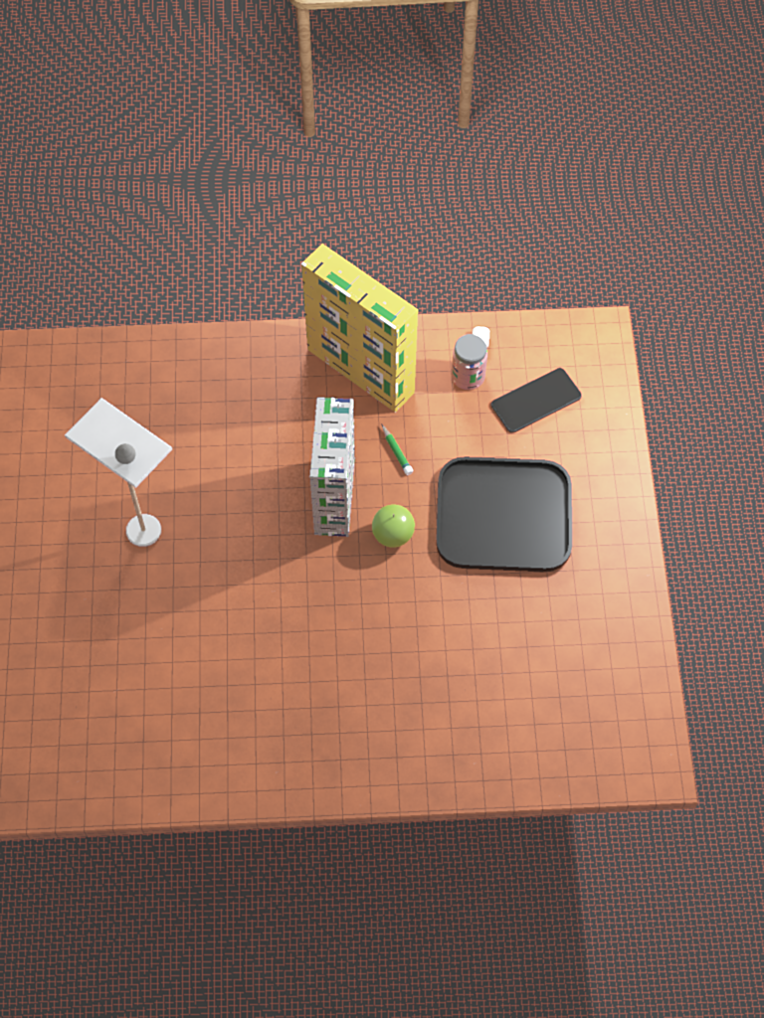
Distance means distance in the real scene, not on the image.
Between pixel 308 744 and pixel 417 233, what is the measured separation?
1.62m

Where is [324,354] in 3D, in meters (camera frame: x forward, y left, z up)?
(2.955, 0.104, 0.280)

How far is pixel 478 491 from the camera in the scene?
9.369ft

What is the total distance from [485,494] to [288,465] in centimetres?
35.1

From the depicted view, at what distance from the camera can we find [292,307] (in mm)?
3777

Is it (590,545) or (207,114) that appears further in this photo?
(207,114)

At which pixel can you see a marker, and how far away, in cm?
[397, 451], 288.0 cm

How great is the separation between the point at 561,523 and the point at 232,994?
1.10m

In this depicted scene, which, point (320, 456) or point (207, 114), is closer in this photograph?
point (320, 456)

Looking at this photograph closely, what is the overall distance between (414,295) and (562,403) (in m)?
0.95

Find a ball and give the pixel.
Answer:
[124, 453]

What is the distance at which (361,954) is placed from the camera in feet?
10.19

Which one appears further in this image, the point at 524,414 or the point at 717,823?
the point at 717,823

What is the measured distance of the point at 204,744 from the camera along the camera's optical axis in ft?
8.69

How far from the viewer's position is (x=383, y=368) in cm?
283.2

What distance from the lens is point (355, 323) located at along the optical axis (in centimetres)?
277.9

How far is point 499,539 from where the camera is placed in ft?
9.23

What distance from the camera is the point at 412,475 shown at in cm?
287.3

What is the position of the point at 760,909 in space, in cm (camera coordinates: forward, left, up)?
(314.8, -73.0, -77.2)
